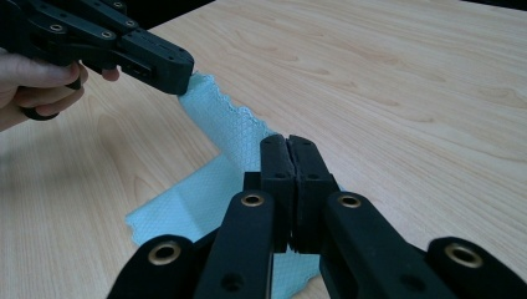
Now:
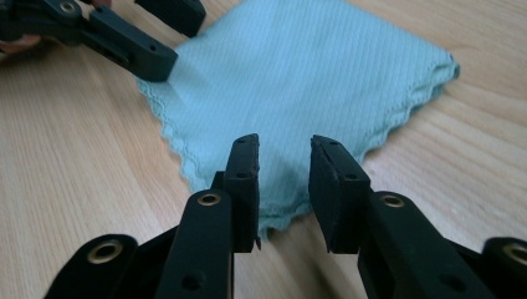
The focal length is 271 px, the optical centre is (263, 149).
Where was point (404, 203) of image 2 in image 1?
on the gripper
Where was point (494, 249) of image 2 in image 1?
on the gripper
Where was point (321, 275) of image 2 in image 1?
out of view
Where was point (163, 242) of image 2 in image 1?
on the gripper
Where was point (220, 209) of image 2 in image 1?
on the gripper
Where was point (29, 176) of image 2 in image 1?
out of view
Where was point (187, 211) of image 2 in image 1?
on the gripper
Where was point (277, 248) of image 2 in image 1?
out of view
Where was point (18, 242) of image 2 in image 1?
out of view
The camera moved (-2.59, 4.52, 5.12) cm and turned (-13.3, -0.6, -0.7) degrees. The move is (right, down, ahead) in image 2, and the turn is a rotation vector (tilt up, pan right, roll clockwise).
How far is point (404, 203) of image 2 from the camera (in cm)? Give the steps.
Same point in image 1: it moves with the camera, so can't triangulate
Depth by eye ≈ 6.7 cm
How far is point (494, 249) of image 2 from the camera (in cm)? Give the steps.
Same point in image 1: it moves with the camera, so can't triangulate
Depth by eye ≈ 5.6 cm
